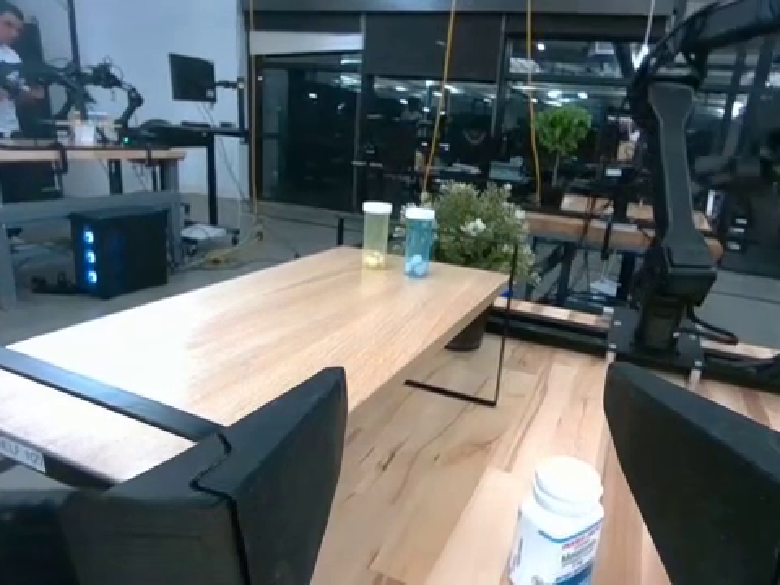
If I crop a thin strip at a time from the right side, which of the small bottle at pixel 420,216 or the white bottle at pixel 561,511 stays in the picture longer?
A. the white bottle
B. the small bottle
B
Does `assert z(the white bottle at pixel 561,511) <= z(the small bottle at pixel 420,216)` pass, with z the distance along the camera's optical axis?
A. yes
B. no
A
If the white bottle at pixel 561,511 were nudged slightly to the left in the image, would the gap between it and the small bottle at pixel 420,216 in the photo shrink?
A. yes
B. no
A
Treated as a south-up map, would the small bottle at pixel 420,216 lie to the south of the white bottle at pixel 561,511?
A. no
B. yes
B
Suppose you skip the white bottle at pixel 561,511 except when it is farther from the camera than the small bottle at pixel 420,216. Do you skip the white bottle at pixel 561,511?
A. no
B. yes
B
